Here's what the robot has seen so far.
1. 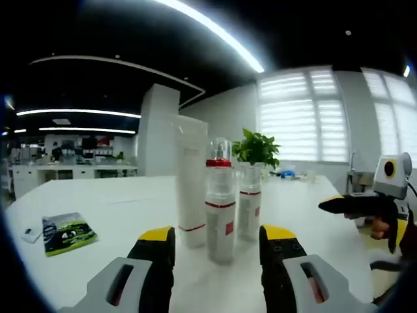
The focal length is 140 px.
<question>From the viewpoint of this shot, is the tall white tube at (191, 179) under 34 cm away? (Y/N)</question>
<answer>Y</answer>
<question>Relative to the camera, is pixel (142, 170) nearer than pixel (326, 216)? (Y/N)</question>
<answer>N</answer>
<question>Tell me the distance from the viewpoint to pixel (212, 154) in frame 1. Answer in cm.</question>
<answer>22.7 cm or so.</answer>
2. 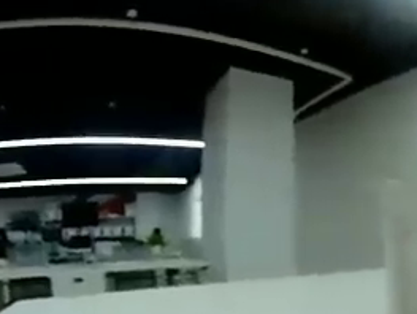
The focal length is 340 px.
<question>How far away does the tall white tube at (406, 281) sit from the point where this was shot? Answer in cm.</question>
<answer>It's roughly 23.1 cm from the lens.</answer>
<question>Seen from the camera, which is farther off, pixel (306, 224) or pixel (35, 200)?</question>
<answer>I'd go with pixel (35, 200).</answer>
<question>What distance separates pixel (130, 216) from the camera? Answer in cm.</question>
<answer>Approximately 563.9 cm.</answer>
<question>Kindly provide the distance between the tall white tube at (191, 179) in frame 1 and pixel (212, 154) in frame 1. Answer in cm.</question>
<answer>They're about 6.7 cm apart.</answer>
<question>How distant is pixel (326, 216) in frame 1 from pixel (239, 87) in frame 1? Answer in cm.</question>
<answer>Just about 298.8 cm.</answer>
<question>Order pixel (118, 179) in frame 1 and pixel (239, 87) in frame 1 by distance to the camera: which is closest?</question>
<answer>That would be pixel (118, 179) in frame 1.</answer>
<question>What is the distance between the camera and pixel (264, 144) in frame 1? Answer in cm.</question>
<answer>The depth is 89.7 cm.</answer>
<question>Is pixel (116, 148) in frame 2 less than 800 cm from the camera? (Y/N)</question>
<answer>Y</answer>
